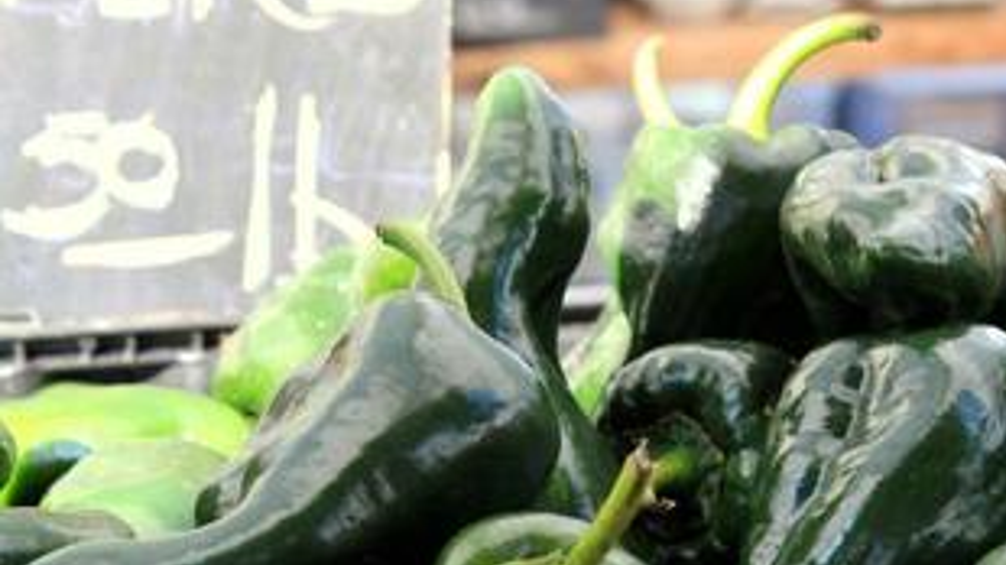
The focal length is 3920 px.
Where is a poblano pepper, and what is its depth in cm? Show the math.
Pixel: (527, 254)
Opposite edges: (498, 73), (576, 514)
Size in pixels = √((576 - 498)² + (514 - 73)²) = 448 px
Actual size ≈ 11.7 cm
Depth = focal length × actual size / size in pixels = 3920 × 11.7 / 448 = 102.4 cm
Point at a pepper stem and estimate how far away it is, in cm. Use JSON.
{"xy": [585, 556], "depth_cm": 85.5}
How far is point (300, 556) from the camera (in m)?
0.904
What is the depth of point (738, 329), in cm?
105.4
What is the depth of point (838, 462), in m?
0.957
